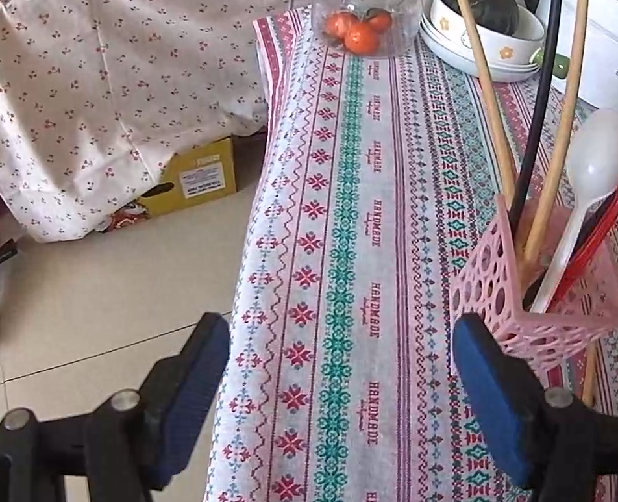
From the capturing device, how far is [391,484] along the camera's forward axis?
20.3cm

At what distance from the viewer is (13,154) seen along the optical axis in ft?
1.54

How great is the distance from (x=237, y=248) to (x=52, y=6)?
1.540 ft

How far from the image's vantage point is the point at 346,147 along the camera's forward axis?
0.34m

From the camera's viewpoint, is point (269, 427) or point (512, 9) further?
point (512, 9)

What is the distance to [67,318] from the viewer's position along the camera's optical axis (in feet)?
1.84

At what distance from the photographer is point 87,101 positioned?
486mm

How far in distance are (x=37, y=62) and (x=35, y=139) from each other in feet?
0.35

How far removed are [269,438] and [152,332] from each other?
0.41 meters

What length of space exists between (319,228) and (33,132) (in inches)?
17.16

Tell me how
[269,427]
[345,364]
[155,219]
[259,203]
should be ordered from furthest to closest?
[155,219]
[259,203]
[345,364]
[269,427]

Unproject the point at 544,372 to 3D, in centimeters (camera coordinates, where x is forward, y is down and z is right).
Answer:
(23.7, 8.9, 16.3)

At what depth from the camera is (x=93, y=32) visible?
1.361 ft

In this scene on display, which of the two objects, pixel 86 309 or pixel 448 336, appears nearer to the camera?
pixel 448 336

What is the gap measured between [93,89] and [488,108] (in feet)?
1.75

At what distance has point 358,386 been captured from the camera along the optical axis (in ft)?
0.77

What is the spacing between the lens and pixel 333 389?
235 millimetres

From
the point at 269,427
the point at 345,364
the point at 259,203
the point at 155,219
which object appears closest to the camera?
the point at 269,427

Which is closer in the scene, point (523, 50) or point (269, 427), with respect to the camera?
point (269, 427)

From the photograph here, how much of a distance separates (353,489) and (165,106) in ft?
1.85

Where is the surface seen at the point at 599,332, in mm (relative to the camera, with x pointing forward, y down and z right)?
(164, 46, 148)

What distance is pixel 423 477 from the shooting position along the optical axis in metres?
0.20

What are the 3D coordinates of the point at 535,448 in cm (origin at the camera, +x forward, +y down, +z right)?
(6.3, 4.1, 4.4)
